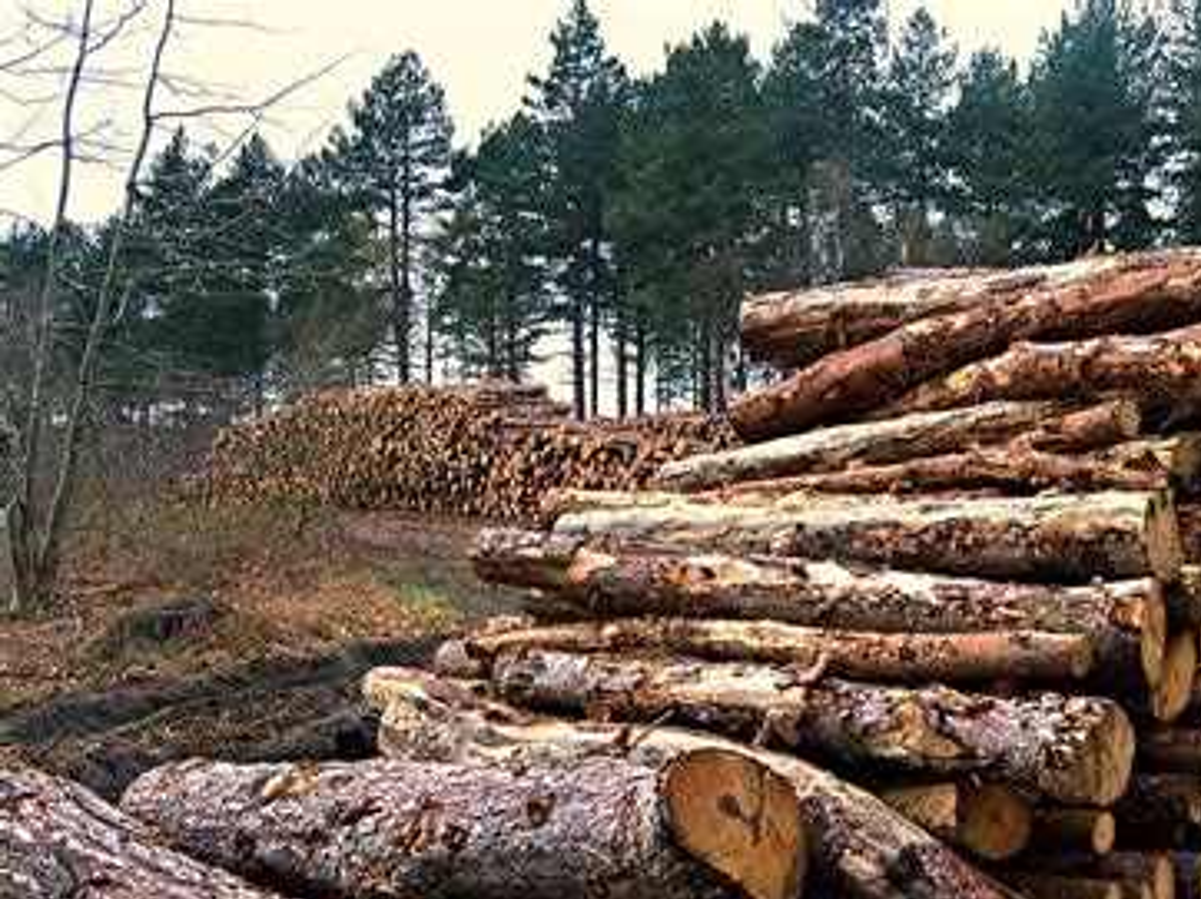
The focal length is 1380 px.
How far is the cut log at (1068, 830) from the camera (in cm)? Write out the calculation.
Endpoints: (1031, 824), (1116, 832)
True size ≈ 28.9 cm
Apparent size = √((1116 − 1031)² + (832 − 824)²) = 85 px
Distance = focal length × true size ÷ apparent size = 1380 × 28.9 ÷ 85 = 469.2 cm
